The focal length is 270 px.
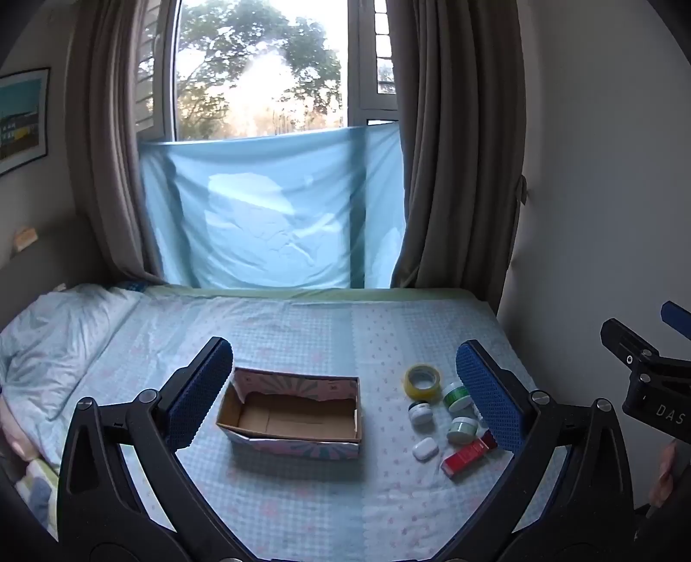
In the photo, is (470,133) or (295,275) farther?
(295,275)

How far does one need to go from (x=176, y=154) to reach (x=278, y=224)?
64.0cm

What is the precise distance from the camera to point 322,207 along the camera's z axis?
3.834 ft

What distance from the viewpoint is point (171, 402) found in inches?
2.56

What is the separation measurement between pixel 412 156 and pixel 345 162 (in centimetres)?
30.2

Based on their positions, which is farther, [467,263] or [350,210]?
[350,210]

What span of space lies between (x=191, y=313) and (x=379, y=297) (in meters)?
0.753

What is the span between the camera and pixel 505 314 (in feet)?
3.308

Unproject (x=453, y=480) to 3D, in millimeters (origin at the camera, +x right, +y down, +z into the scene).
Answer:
(237, 473, 403)

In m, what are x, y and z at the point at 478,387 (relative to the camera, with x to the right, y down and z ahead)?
(0.054, 0.050, 0.090)

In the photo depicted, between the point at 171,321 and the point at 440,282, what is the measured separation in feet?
3.689

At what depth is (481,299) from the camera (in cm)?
107.6

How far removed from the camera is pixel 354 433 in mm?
540

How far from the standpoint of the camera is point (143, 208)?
3.286ft

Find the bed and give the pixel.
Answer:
(302, 329)

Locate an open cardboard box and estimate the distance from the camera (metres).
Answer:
(293,414), 0.587 metres

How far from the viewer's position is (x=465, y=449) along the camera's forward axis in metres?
0.439

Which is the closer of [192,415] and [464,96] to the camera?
[192,415]

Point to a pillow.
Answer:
(56, 336)

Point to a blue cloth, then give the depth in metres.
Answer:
(276, 216), 1.199 metres

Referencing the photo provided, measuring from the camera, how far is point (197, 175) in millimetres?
1078
